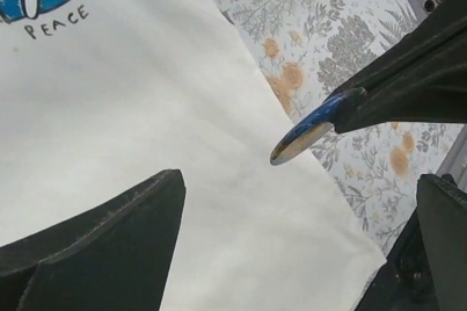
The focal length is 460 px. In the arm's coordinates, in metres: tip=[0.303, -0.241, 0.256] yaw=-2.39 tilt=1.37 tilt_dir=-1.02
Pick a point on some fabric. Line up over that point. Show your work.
Fabric: pixel (96, 73)
Spot straight below the gripper: (64, 251)
Error right in the picture ≈ -0.004 m
Error up in the picture ≈ 0.131 m
Picture right, in the arm's axes = (cos(yaw), sin(yaw)) = (cos(-2.39), sin(-2.39)) = (-0.731, -0.683)
Picture up, in the arm's axes = (-sin(yaw), cos(yaw)) = (0.683, -0.731)
Move = error right × picture right + error up × picture up = -0.004 × (-0.731, -0.683) + 0.131 × (0.683, -0.731) = (0.092, -0.093) m
Target = tip + move = (0.303, -0.241) + (0.092, -0.093) = (0.395, -0.334) m
Length of the move = √(0.092² + (-0.093)²) = 0.131 m
Lined up before the move (within 0.02 m)? 0.131 ≥ 0.02, so no
